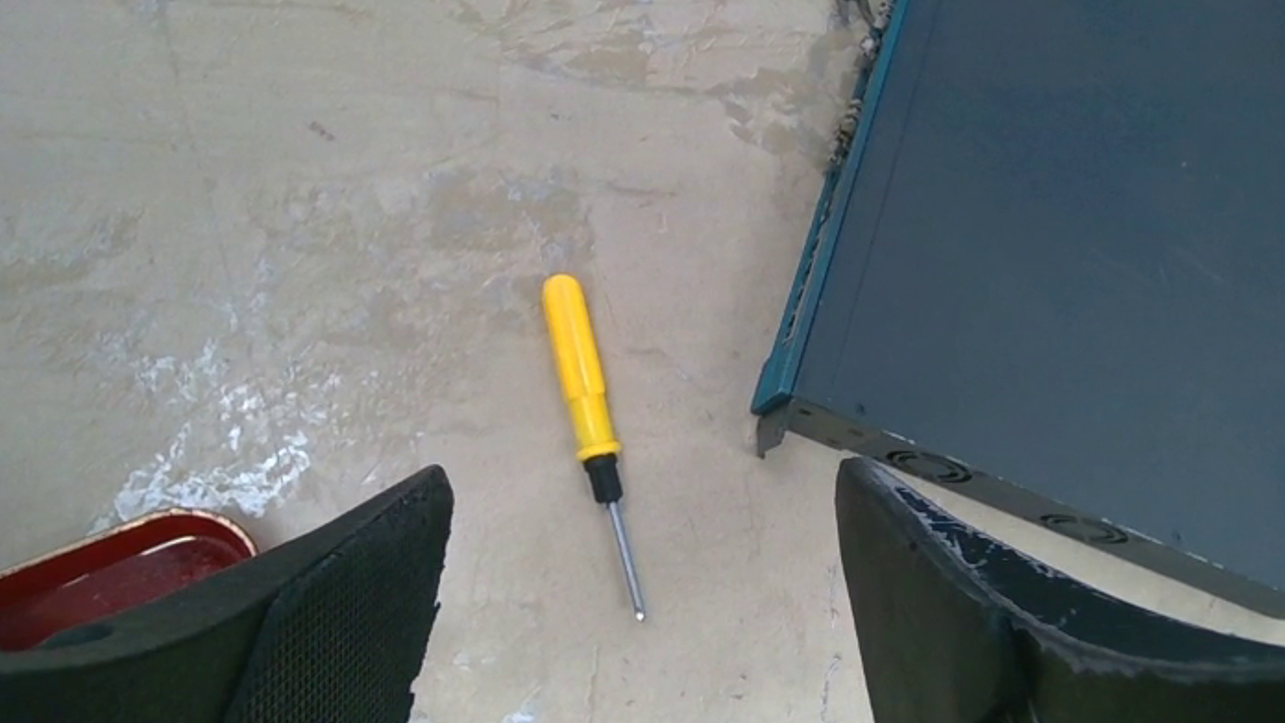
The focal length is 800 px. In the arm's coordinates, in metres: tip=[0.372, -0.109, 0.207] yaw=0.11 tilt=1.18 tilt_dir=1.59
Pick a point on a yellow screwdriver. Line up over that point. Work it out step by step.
Yellow screwdriver: pixel (583, 381)
Where the gripper would land: (566, 557)
Gap right in the picture ~ 0.002 m
Gap up in the picture ~ 0.069 m
Picture right, in the arm's axes = (cos(yaw), sin(yaw)) = (cos(0.11), sin(0.11)) = (0.994, 0.110)
Picture up, in the arm's axes = (-sin(yaw), cos(yaw)) = (-0.110, 0.994)
Move = gap right * picture right + gap up * picture up = 0.002 * (0.994, 0.110) + 0.069 * (-0.110, 0.994) = (-0.006, 0.069) m
Goal = tip + move = (0.372, -0.109) + (-0.006, 0.069) = (0.366, -0.040) m
Distance to move = sqrt((-0.006)**2 + 0.069**2) = 0.069 m
Lined up to begin with (within 0.02 m)? 0.069 >= 0.02, so no
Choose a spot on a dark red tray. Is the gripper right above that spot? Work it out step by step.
Dark red tray: pixel (61, 566)
Where the gripper would land: (566, 557)
Gap right in the picture ~ -0.175 m
Gap up in the picture ~ -0.008 m
Picture right, in the arm's axes = (cos(yaw), sin(yaw)) = (cos(0.11), sin(0.11)) = (0.994, 0.110)
Picture up, in the arm's axes = (-sin(yaw), cos(yaw)) = (-0.110, 0.994)
Move = gap right * picture right + gap up * picture up = -0.175 * (0.994, 0.110) + (-0.008) * (-0.110, 0.994) = (-0.173, -0.027) m
Goal = tip + move = (0.372, -0.109) + (-0.173, -0.027) = (0.199, -0.136) m
Distance to move = sqrt((-0.173)**2 + (-0.027)**2) = 0.175 m
Lined up (within 0.02 m)? 0.175 >= 0.02, so no
